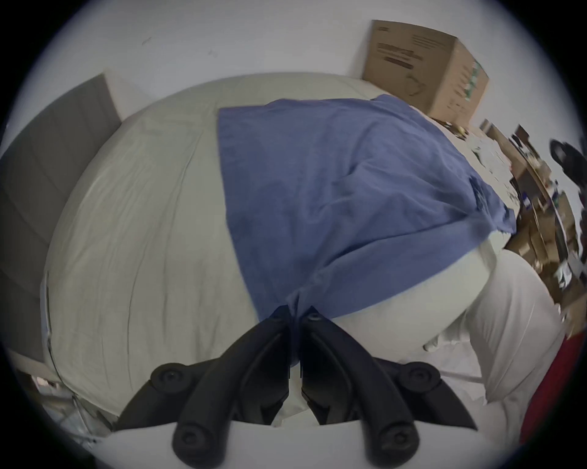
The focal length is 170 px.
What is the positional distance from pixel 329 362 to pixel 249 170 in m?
0.224

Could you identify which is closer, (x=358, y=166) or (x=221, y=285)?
(x=221, y=285)

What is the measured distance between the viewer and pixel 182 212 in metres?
0.183

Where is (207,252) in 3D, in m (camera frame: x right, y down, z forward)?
(-0.087, 0.018, 0.161)

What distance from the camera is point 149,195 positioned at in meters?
0.196

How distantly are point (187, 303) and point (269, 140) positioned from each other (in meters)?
0.251

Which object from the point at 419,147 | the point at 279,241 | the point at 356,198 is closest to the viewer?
the point at 279,241

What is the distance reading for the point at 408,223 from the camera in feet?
0.629

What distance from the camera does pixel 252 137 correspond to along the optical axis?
25.4 cm

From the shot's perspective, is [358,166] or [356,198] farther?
[358,166]

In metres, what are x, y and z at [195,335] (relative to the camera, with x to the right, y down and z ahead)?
(-0.089, 0.091, 0.125)

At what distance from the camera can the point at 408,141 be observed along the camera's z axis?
0.302 meters

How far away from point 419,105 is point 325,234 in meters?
0.941

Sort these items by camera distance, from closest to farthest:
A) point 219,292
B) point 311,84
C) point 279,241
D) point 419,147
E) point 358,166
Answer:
point 219,292 < point 279,241 < point 358,166 < point 419,147 < point 311,84

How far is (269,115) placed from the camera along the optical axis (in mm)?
295

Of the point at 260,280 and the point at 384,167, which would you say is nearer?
the point at 260,280

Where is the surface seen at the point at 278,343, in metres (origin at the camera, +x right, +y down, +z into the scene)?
(-0.008, 0.056, 0.078)

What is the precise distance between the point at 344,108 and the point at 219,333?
481mm

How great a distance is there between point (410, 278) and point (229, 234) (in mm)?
206

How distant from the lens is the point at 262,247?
0.168 metres

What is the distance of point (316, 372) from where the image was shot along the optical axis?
73mm

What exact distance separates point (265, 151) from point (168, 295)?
0.222 m

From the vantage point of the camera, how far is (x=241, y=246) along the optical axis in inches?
6.60
